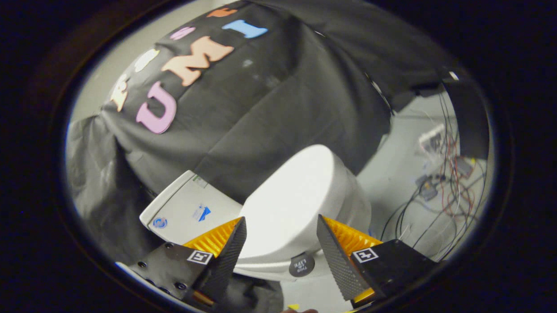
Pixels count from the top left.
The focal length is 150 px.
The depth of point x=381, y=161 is 25.4 in.
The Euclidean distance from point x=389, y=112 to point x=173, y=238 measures 51.3 in.
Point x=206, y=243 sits 3.3 in from the camera.
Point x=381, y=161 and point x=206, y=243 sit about 32.6 in from each other.
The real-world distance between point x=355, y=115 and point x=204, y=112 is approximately 31.3 in.
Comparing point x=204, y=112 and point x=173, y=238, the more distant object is point x=204, y=112.
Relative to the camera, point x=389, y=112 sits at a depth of 28.9 in.
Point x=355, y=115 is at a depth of 27.7 in.
